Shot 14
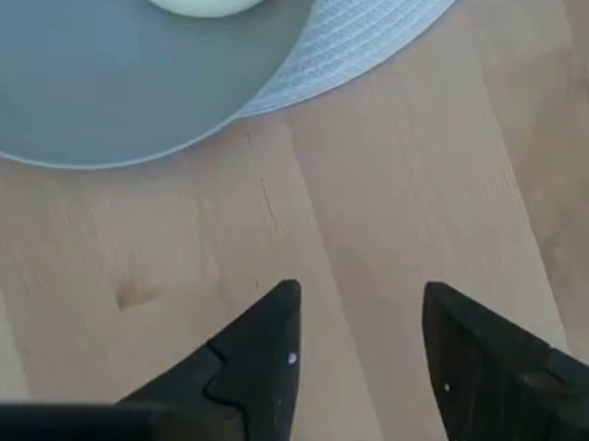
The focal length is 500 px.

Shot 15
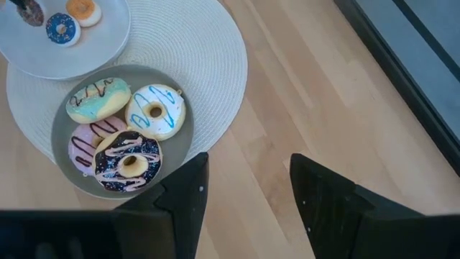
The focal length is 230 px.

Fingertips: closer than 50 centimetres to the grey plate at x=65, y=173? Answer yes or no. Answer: Yes
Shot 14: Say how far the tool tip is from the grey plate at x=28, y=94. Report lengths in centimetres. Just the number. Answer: 18.0
